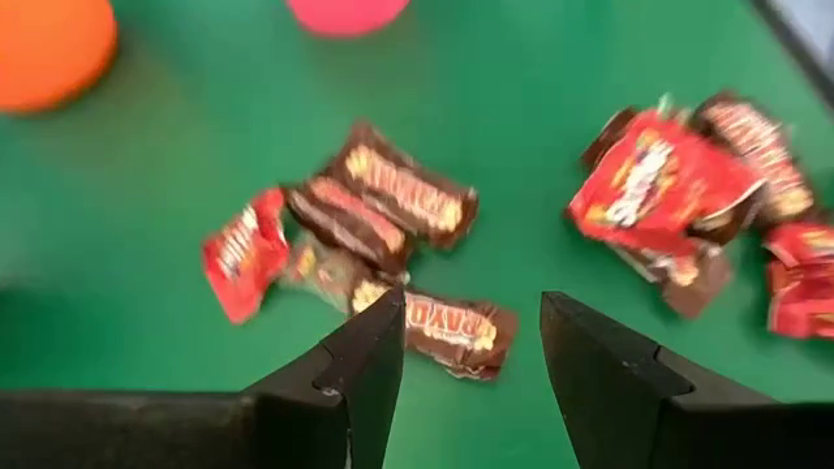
How much jaw opening does the dark brown-red candy bar at (430, 206) require? Answer: approximately 3.8 cm
Quick one: depth of the red packet at (248, 249)? Answer: approximately 25.3 cm
Checking: how far is the dark brown-red candy bar at (430, 206) from my camera right now? Answer: approximately 25.5 cm
Roughly how long would you say the dark brown-red candy bar at (430, 206) is? Answer: approximately 9.4 cm
